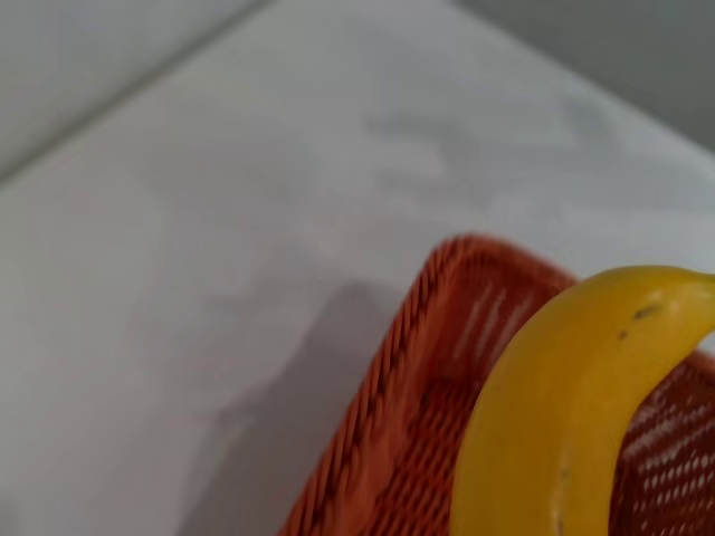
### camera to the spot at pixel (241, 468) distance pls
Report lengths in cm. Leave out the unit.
43.2

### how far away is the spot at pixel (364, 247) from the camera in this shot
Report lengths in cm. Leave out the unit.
56.1

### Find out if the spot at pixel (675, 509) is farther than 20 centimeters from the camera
yep

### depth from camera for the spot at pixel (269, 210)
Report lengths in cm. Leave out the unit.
55.7

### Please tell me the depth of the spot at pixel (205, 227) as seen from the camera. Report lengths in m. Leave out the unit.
0.531

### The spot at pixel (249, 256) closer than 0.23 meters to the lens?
nope

